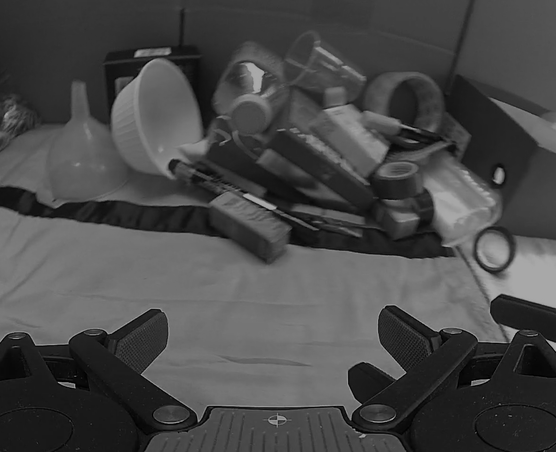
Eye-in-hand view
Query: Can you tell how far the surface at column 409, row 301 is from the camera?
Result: 24.0 centimeters.
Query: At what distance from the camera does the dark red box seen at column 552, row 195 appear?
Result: 28.0 centimeters.
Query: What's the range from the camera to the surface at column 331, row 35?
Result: 35.4 centimeters.
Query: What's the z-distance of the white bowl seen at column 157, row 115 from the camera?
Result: 32.3 centimeters.
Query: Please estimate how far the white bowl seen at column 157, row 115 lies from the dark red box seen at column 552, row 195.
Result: 41.2 centimeters.
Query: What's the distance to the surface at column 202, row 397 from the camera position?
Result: 16.6 centimeters.
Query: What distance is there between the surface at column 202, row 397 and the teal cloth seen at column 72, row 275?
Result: 12.5 centimeters.
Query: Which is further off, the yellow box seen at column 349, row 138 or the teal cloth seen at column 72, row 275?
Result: The yellow box.
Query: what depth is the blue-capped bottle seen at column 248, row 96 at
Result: 25.3 centimeters.
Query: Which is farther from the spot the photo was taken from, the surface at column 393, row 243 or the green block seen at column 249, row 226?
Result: The surface at column 393, row 243.
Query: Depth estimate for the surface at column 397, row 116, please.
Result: 42.1 centimeters.
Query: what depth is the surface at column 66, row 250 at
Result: 22.7 centimeters.
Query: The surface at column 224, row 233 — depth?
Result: 26.9 centimeters.
